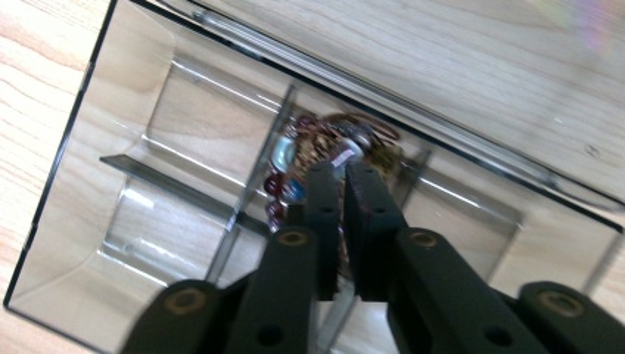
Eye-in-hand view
1. the depth at pixel 506,136? (Unit: centimeters)
about 14.4 cm
2. Pixel 506,136 and pixel 344,120: distance? (Unit: centimeters)
about 7.5 cm
3. How far does the camera sit from pixel 624,242? (Unit: centimeters)
about 14.6 cm
4. From the camera, how far is pixel 344,120? (Unit: centimeters)
about 13.5 cm
